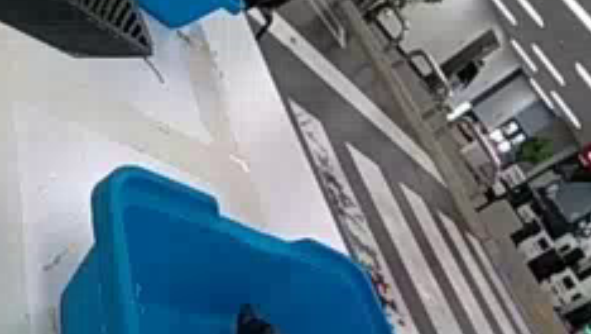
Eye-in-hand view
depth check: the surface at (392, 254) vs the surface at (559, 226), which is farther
The surface at (559, 226).
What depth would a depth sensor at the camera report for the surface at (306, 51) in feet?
16.0 ft.
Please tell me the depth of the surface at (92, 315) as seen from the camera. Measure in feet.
0.8 ft.
